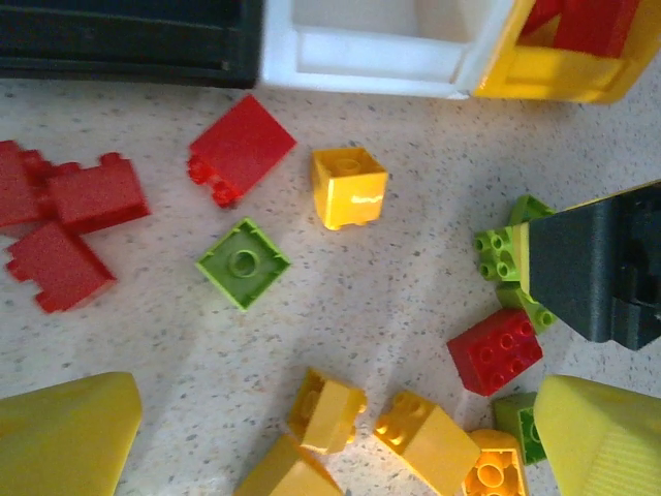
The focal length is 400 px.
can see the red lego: Yep
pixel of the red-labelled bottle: No red-labelled bottle in this image
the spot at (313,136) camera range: 22.5 cm
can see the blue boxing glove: Nope
